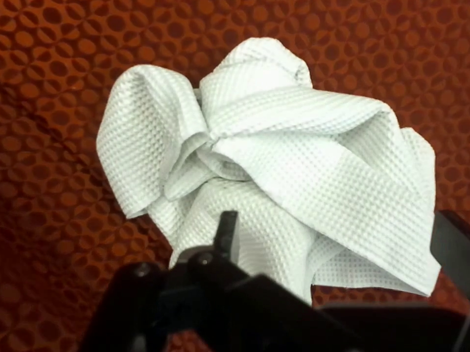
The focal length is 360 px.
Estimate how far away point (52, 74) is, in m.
0.288
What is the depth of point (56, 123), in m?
0.300
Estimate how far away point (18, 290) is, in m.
0.198
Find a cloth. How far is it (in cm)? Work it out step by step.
Position in the image: (294, 154)
Endpoints: (103, 119), (433, 208)
Size in the image = √((433 - 103)² + (208 - 119)²) = 342 px
Real size ≈ 26.7 cm
Distance from the camera = focal length · real size / size in the image = 360 · 26.7 / 342 = 28.1 cm
